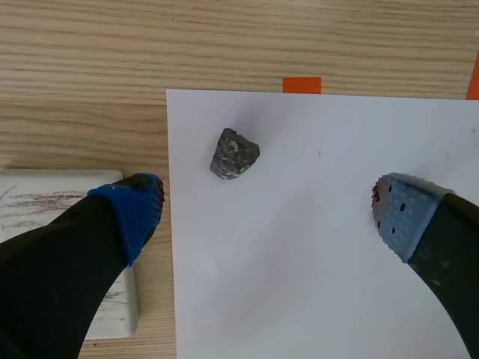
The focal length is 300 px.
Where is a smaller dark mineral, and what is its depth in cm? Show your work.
Position in the image: (236, 153)
Edge pixels: (216, 147), (249, 167)
Size in the image = √((249 − 216)² + (167 − 147)²) = 39 px
Actual size ≈ 1.9 cm
Distance from the camera = focal length × actual size ÷ size in the image = 300 × 1.9 ÷ 39 = 14.6 cm
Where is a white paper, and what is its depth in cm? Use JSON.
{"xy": [287, 272], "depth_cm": 18.5}
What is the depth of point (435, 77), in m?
0.154
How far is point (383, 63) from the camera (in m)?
0.150
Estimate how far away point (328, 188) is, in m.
0.169
